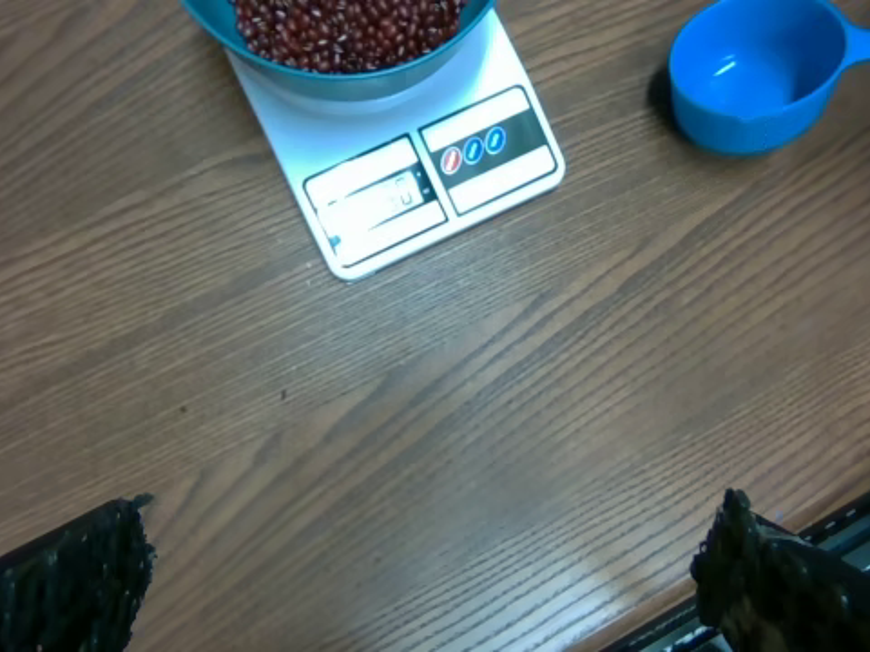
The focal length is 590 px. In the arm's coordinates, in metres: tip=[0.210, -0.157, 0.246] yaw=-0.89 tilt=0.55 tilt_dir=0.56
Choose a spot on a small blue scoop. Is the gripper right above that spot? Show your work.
Small blue scoop: at (763, 53)
Spot straight below the gripper: (401, 421)
Error right in the image ≈ 0.211 m
Error up in the image ≈ 0.221 m
Image right, in the arm's axes = (cos(yaw), sin(yaw)) = (cos(-0.89), sin(-0.89)) = (0.629, -0.777)
Image up, in the arm's axes = (-sin(yaw), cos(yaw)) = (0.777, 0.629)
Move = error right * image right + error up * image up = 0.211 * (0.629, -0.777) + 0.221 * (0.777, 0.629) = (0.304, -0.025) m
New position = tip + move = (0.210, -0.157) + (0.304, -0.025) = (0.514, -0.182) m
Length of the move = sqrt(0.304^2 + (-0.025)^2) = 0.305 m
Lined up (within 0.02 m)? 0.305 >= 0.02, so no
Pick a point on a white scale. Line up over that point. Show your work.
White scale: at (408, 163)
Spot straight below the gripper: (401, 421)
Error right in the image ≈ 0.001 m
Error up in the image ≈ 0.147 m
Image right, in the arm's axes = (cos(yaw), sin(yaw)) = (cos(-0.89), sin(-0.89)) = (0.629, -0.777)
Image up, in the arm's axes = (-sin(yaw), cos(yaw)) = (0.777, 0.629)
Move = error right * image right + error up * image up = 0.001 * (0.629, -0.777) + 0.147 * (0.777, 0.629) = (0.115, 0.092) m
New position = tip + move = (0.210, -0.157) + (0.115, 0.092) = (0.325, -0.065) m
Length of the move = sqrt(0.115^2 + 0.092^2) = 0.147 m
Lined up to begin with (within 0.02 m)? 0.147 >= 0.02, so no
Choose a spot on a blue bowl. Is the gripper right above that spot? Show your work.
Blue bowl: at (359, 87)
Spot straight below the gripper: (401, 421)
Error right in the image ≈ -0.024 m
Error up in the image ≈ 0.160 m
Image right, in the arm's axes = (cos(yaw), sin(yaw)) = (cos(-0.89), sin(-0.89)) = (0.629, -0.777)
Image up, in the arm's axes = (-sin(yaw), cos(yaw)) = (0.777, 0.629)
Move = error right * image right + error up * image up = -0.024 * (0.629, -0.777) + 0.160 * (0.777, 0.629) = (0.109, 0.119) m
New position = tip + move = (0.210, -0.157) + (0.109, 0.119) = (0.319, -0.038) m
Length of the move = sqrt(0.109^2 + 0.119^2) = 0.161 m
Lined up (within 0.02 m)? 0.161 >= 0.02, so no
